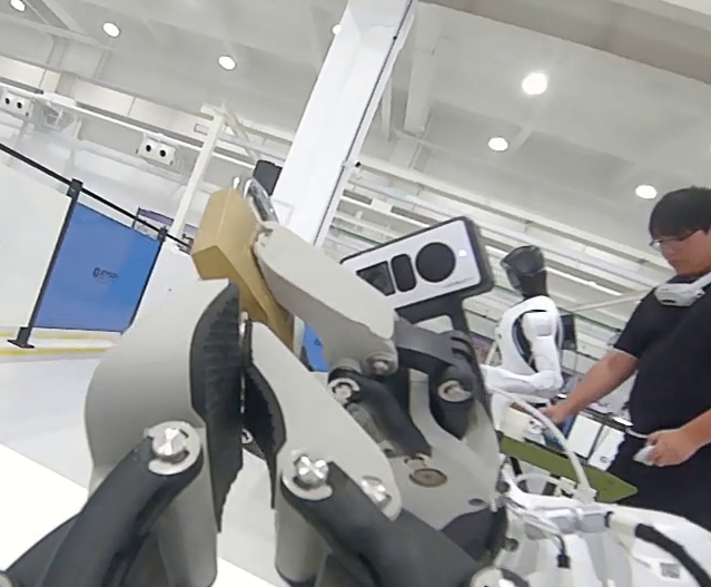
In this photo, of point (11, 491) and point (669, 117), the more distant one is point (669, 117).
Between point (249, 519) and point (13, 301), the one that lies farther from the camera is point (13, 301).
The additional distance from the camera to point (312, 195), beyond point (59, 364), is 3.3 meters.
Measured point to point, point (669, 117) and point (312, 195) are 5.0 meters apart.
